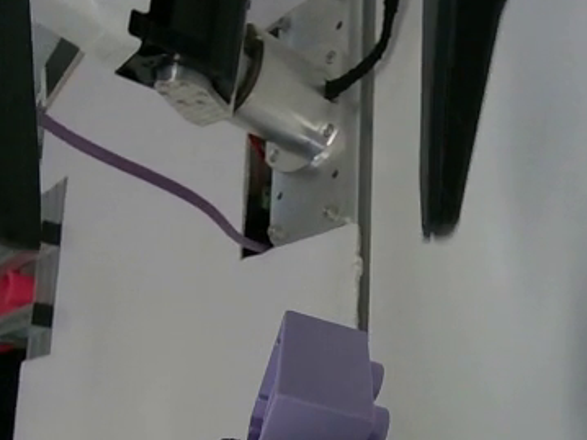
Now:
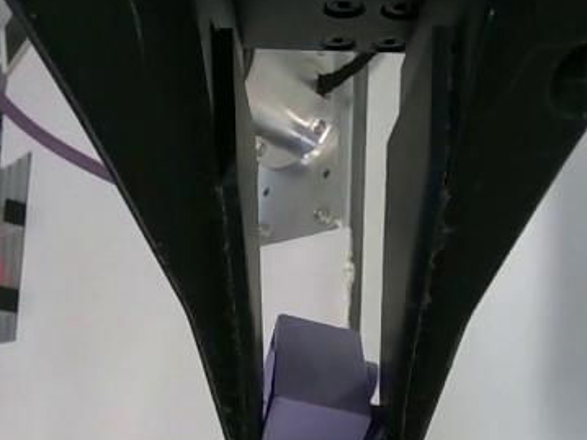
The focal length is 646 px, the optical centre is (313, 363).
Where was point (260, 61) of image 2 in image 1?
[269, 67]
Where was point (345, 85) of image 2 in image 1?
[352, 91]
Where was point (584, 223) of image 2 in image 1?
[578, 205]
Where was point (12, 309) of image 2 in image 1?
[47, 325]
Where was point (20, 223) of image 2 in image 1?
[56, 243]
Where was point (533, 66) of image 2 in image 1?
moved
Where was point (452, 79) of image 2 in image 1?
moved
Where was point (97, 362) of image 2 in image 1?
[124, 370]
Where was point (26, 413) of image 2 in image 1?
[59, 423]
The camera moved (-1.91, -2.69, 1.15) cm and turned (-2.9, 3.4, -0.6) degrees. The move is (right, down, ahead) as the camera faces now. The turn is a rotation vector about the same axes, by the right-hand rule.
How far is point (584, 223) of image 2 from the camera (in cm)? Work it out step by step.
In image 1: (578, 205)
Lens distortion: small
Without the rotation = (578, 205) rotated by (2.9, -3.4, 0.6) degrees = (539, 176)
Disparity in y = 176 - 223 = -47 px
Pixels from centre = 176 - 363 = -187 px
Depth = (focal length · move down - pixels from centre · move ahead) / disparity = (646 · (-2.69) - (-187) · 1.15) / (-47) = (-1737.74 - (-215.05)) / (-47) = -1522.69 / (-47) = 32.4 cm
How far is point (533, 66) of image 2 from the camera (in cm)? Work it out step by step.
In image 1: it moved, so can't triangulate
Depth by eye ≈ 6.8 cm
